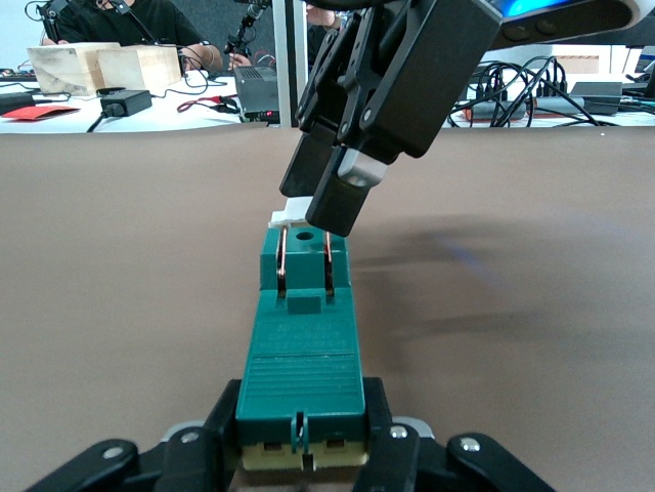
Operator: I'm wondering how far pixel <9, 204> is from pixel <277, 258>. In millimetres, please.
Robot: 311mm
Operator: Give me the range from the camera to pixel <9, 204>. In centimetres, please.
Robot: 34.6cm
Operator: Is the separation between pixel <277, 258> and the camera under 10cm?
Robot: no
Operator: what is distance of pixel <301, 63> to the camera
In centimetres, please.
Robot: 49.9cm
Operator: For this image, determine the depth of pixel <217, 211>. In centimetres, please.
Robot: 33.0cm
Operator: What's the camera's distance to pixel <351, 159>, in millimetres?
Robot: 157mm
